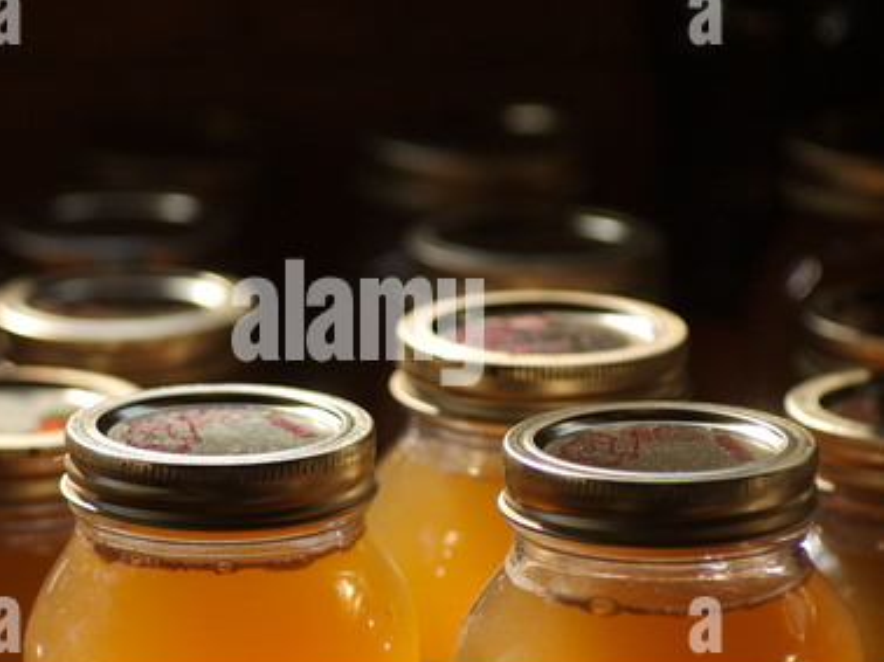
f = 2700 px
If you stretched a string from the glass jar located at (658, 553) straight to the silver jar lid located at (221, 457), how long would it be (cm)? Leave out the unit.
10.5

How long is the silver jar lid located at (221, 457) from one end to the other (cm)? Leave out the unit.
7.3

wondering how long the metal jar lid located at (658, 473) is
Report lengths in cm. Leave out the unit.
7.0

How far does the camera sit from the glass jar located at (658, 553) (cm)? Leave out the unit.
60.7

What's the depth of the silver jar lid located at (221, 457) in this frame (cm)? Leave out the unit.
63.4

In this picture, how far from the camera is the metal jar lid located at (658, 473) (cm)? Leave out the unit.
61.1

